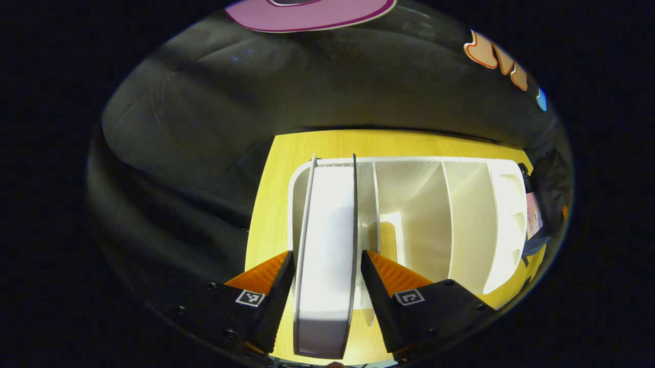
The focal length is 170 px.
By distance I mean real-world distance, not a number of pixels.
Between the point at (x=313, y=266) and the point at (x=418, y=143), how far is it? Answer: 17.7 inches.
how about the point at (x=358, y=140), is it farther than 40 inches from the camera
Reply YES or NO. Answer: NO.
what depth is the point at (x=304, y=73) at Answer: 9.6 inches.
Estimate the camera's range to the point at (x=280, y=232). Answer: 12.4 inches.
In terms of distance from the camera, does the point at (x=319, y=229) exceed the point at (x=409, y=166)? Reply YES or NO. Answer: NO.
